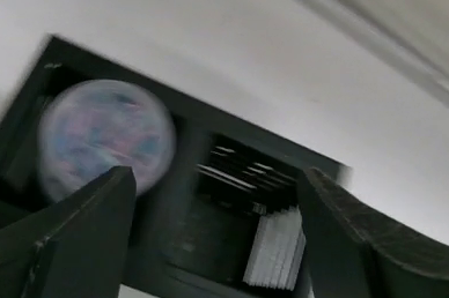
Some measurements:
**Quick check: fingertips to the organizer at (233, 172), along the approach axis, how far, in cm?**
Approx. 8.8 centimetres.

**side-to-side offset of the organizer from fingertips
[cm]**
Right by 0.7 centimetres.

